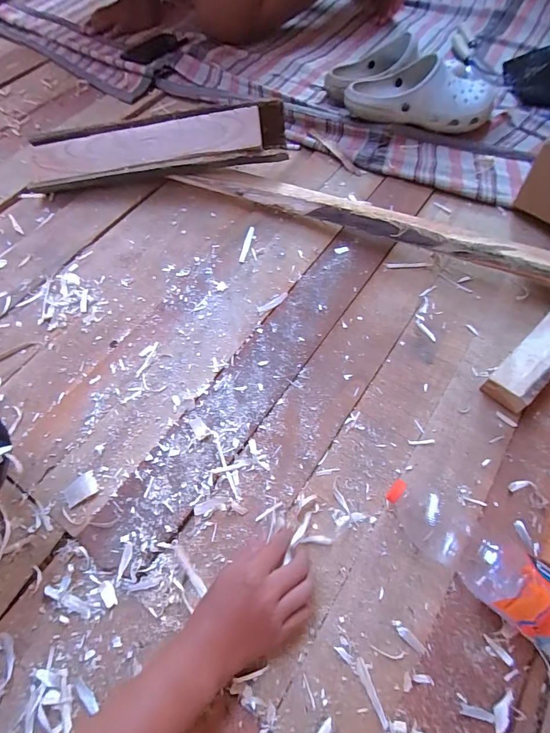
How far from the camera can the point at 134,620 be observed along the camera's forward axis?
1.234ft

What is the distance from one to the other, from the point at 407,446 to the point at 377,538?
11.3cm

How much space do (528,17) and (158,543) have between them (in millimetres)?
1362

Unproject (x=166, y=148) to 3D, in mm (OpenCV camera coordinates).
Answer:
(-177, -356, 592)

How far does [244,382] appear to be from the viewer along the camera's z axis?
489 millimetres

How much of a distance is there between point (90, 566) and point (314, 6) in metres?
1.245

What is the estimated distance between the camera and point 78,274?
566mm

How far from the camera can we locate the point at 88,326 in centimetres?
53.0

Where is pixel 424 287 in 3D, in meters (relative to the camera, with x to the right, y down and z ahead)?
(0.230, -0.121, 0.560)

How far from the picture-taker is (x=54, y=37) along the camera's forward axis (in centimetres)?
81.7

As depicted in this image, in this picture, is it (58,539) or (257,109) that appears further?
(257,109)

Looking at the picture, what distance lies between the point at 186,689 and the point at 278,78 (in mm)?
1013

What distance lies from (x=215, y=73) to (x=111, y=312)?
60.5cm

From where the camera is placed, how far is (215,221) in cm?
62.2

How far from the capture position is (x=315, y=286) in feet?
1.824

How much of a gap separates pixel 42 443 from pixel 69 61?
876 mm

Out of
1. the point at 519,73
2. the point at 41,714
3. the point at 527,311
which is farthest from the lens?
the point at 519,73

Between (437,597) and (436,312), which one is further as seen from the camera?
(436,312)

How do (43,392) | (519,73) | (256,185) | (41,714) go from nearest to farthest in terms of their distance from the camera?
1. (41,714)
2. (43,392)
3. (256,185)
4. (519,73)

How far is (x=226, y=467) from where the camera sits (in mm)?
442

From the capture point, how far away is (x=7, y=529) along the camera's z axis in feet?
1.351

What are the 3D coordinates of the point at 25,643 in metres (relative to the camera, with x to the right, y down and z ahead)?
(-0.253, 0.281, 0.370)

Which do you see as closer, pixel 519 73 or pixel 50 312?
pixel 50 312
